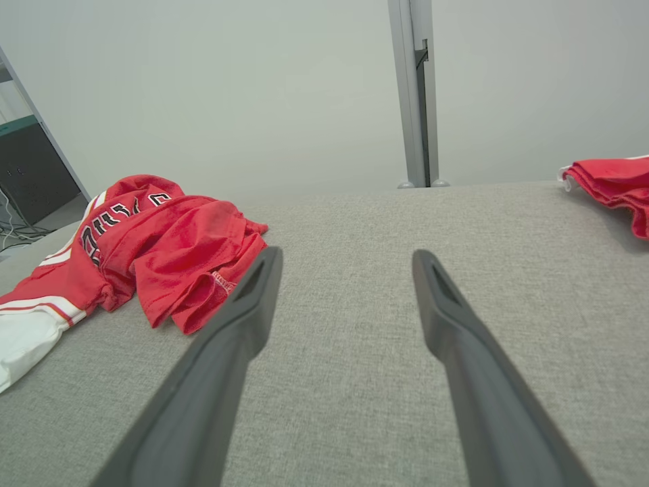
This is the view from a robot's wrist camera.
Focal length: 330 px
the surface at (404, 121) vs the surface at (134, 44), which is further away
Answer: the surface at (134, 44)
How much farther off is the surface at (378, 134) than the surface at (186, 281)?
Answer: about 37.4 cm
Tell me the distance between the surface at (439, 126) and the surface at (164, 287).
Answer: about 53.8 cm
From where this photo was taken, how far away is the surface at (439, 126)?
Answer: about 59.8 cm
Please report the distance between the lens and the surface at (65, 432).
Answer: about 21.1 cm
